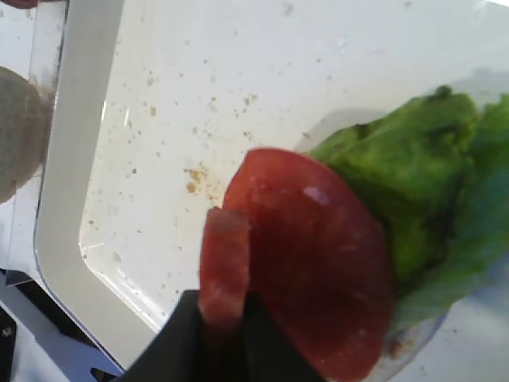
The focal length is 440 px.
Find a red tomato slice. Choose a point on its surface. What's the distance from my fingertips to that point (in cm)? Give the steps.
Where the fingertips would meet: at (221, 325), depth ≈ 11.9 cm
Red tomato slice: at (319, 272), depth ≈ 13.6 cm
Ahead = object depth − fingertip depth = 13.6 − 11.9 = 1.7 cm
Right of the fingertips ≈ 3.0 cm
Down from the fingertips ≈ -1.2 cm
Distance = √(ahead² + right² + down²) = √(1.7² + 3.0² + (-1.2)²) = 3.7 cm
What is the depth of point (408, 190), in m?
0.119
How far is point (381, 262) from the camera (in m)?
0.129
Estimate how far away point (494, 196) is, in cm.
12.1
